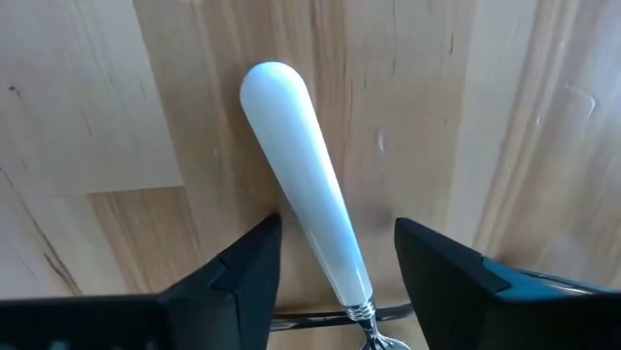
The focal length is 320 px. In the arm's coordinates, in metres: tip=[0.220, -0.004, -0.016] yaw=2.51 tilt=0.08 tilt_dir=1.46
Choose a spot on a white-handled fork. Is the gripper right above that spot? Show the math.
White-handled fork: pixel (302, 185)
Spot straight below the gripper: (346, 229)
Error right in the image ≈ -0.015 m
Error up in the image ≈ 0.024 m
Image right, in the arm's axes = (cos(yaw), sin(yaw)) = (cos(2.51), sin(2.51)) = (-0.807, 0.590)
Image up, in the arm's axes = (-sin(yaw), cos(yaw)) = (-0.590, -0.807)
Move = error right * image right + error up * image up = -0.015 * (-0.807, 0.590) + 0.024 * (-0.590, -0.807) = (-0.002, -0.028) m
New position = tip + move = (0.220, -0.004) + (-0.002, -0.028) = (0.218, -0.032) m
Distance to move = sqrt((-0.002)^2 + (-0.028)^2) = 0.028 m
Lined up (within 0.02 m)? 0.028 >= 0.02, so no
